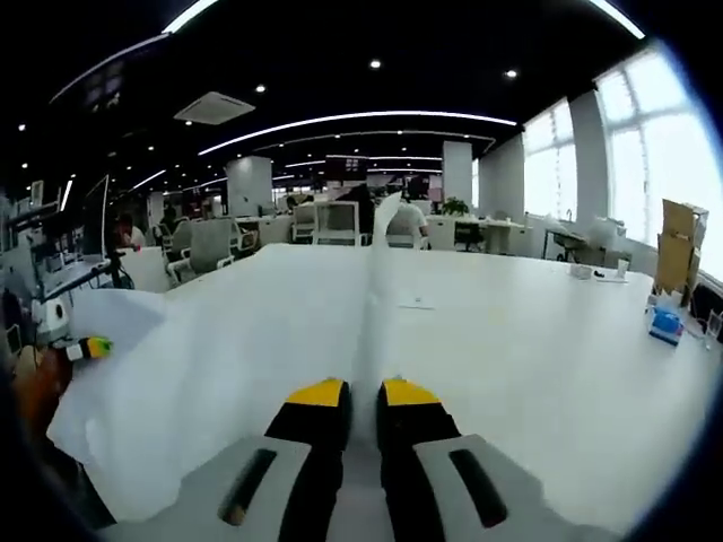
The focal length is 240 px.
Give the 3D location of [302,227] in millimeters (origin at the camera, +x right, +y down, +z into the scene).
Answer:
(-942, -736, 3624)

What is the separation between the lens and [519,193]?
3683 millimetres

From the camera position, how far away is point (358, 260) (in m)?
0.86

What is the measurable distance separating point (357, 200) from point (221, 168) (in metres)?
5.11

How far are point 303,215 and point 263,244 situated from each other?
79.1cm

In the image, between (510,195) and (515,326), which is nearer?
(515,326)

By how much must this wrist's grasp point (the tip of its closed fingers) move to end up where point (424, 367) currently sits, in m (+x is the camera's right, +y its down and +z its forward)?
(0.074, 0.072, 0.171)

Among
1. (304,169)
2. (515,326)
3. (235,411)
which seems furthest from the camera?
(304,169)

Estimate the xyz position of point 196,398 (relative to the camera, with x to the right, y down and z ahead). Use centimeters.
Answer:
(-21.0, 15.7, 21.5)

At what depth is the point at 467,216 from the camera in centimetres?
324.8

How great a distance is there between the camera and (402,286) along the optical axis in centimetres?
60.2

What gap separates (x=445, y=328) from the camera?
0.40 metres

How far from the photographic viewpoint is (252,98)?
239.7 centimetres

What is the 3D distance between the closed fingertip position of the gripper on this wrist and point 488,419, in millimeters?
179

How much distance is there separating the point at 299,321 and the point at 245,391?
7.66 inches

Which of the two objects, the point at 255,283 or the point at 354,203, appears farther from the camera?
the point at 354,203

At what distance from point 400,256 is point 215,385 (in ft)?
2.58

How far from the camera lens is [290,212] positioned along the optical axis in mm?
4380

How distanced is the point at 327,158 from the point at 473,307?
2.79 metres

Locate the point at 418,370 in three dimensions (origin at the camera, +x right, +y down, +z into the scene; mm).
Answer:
(76, 130, 294)

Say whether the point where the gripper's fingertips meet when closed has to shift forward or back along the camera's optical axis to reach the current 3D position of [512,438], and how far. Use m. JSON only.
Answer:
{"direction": "forward", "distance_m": 0.036}

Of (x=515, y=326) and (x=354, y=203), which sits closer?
(x=515, y=326)

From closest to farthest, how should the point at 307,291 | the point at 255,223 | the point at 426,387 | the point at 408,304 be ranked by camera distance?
the point at 426,387 → the point at 408,304 → the point at 307,291 → the point at 255,223

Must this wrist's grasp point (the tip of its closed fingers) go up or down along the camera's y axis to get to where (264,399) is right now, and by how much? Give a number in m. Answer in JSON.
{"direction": "down", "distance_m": 0.094}

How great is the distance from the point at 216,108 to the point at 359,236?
272.1cm

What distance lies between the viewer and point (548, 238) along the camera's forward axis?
2431 millimetres

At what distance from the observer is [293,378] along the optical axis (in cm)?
27.8
